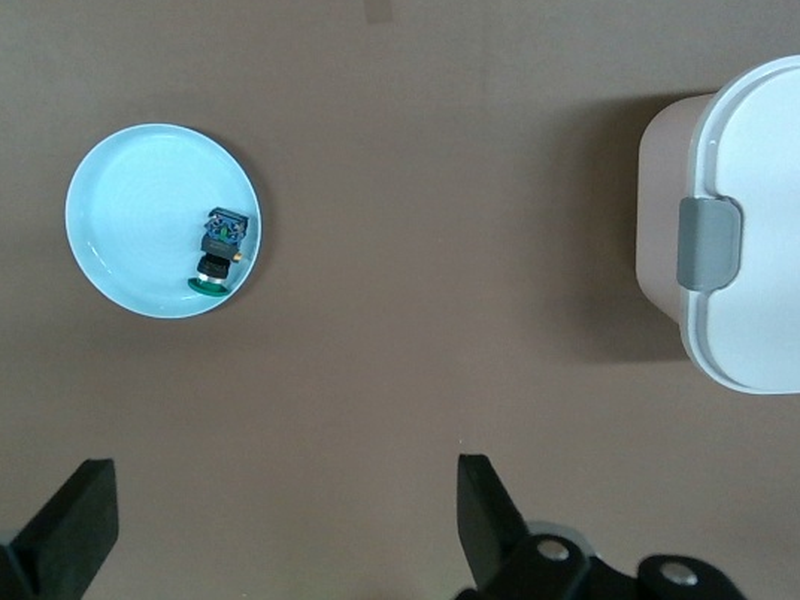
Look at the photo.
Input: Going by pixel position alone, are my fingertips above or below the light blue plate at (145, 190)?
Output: Below.
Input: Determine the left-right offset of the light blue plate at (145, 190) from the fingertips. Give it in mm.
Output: 162 mm to the left.
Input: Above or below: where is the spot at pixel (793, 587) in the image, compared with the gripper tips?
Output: Below.
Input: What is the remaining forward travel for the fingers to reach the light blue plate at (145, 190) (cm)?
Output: Approx. 39.1 cm.
